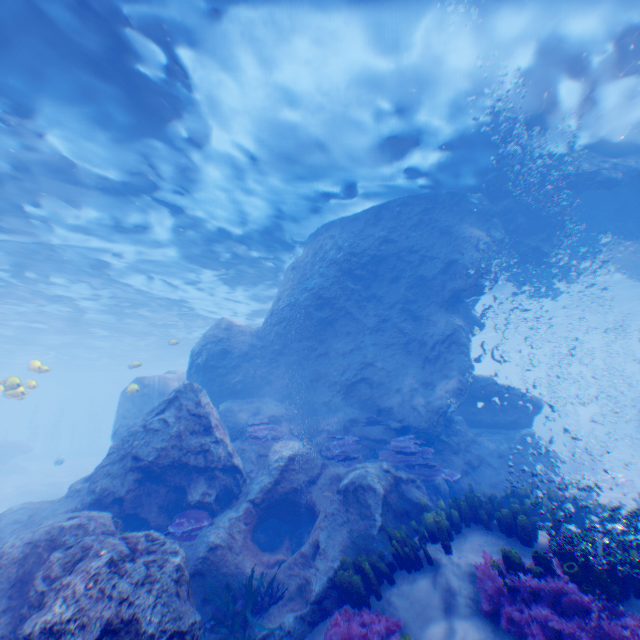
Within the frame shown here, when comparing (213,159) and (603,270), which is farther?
(603,270)

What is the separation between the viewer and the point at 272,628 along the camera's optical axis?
511 cm

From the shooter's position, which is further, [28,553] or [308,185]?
[308,185]

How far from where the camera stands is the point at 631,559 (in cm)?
403

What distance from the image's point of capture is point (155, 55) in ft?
25.7

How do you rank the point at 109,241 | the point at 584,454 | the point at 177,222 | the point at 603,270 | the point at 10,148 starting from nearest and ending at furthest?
the point at 10,148 → the point at 177,222 → the point at 109,241 → the point at 584,454 → the point at 603,270

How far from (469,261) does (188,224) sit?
482 inches

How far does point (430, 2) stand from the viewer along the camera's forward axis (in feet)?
23.2

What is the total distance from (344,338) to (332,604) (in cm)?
885

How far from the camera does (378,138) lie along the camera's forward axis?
34.8ft

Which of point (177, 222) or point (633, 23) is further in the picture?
point (177, 222)

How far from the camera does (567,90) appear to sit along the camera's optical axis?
30.5ft

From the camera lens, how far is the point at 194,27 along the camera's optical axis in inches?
288

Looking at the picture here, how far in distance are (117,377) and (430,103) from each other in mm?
73294

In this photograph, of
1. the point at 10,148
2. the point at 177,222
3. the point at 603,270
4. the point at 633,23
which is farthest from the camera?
the point at 603,270

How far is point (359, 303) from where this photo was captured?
13.7 metres

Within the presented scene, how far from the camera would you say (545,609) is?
4047mm

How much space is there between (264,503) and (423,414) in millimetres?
5988

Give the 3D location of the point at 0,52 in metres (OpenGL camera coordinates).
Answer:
(-7.59, 6.35, -7.60)

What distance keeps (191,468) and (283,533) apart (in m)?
3.19

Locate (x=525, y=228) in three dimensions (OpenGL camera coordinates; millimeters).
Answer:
(8494, 3782, -13227)

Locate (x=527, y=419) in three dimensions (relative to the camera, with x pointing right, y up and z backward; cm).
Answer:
(819, -393, -1263)

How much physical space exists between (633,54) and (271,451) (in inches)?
571
